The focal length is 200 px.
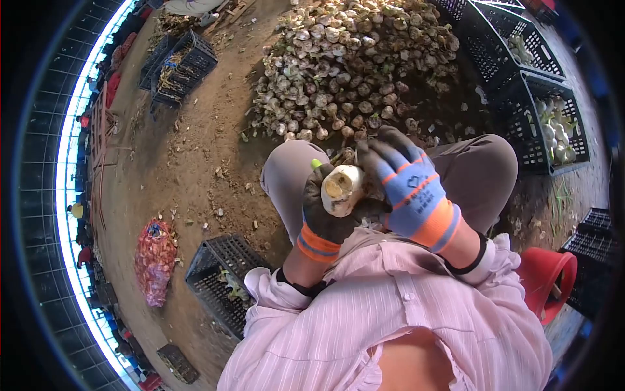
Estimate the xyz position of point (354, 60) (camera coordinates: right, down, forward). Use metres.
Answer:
(0.125, -0.502, 0.623)

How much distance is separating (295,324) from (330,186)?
0.571ft

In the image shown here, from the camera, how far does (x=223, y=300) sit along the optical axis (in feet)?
2.482

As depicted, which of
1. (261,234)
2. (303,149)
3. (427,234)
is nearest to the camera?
(427,234)

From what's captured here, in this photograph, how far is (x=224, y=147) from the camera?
0.873 metres

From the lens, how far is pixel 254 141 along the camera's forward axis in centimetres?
83.2

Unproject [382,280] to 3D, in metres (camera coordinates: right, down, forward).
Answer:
(0.079, 0.111, 0.231)

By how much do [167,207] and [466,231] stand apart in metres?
1.476

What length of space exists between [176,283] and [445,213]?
5.080 ft

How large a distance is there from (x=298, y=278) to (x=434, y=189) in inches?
8.96

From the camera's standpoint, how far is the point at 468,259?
0.193 meters

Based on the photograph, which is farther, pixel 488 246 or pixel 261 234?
pixel 261 234

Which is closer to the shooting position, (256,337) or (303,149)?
(256,337)

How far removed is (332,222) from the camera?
0.266 meters

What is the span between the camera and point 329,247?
274 millimetres

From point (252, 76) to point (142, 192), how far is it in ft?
4.272

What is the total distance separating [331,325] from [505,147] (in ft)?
1.255

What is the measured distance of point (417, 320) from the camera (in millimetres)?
146

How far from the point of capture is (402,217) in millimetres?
195

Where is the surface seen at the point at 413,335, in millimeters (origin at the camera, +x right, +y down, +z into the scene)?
(100, 154, 159)

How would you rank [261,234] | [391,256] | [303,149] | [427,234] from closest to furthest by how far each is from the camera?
[427,234], [391,256], [303,149], [261,234]

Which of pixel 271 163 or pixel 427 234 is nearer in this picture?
pixel 427 234

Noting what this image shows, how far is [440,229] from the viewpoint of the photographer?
0.605 feet
